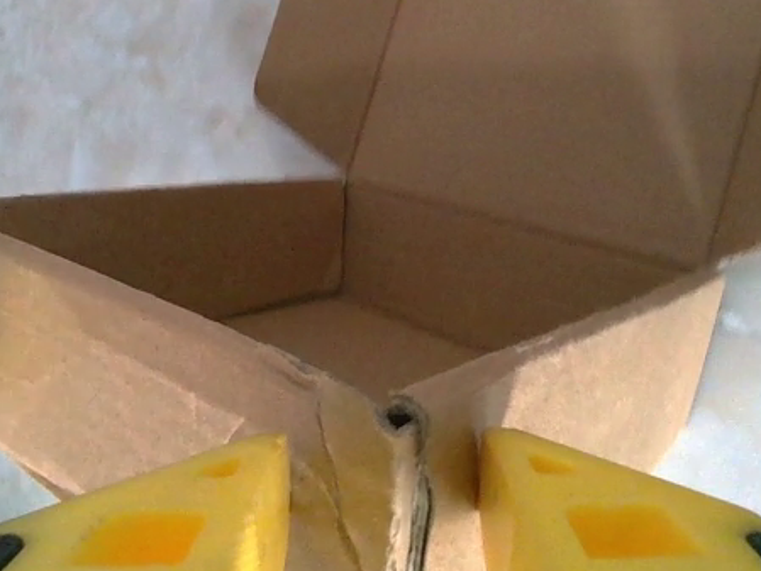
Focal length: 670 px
Vertical direction from the tool axis to the box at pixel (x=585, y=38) in wrist view: up
sideways offset of the box from fingertips (cm; positive means right): +7.1
range to the box (cm): 22.9
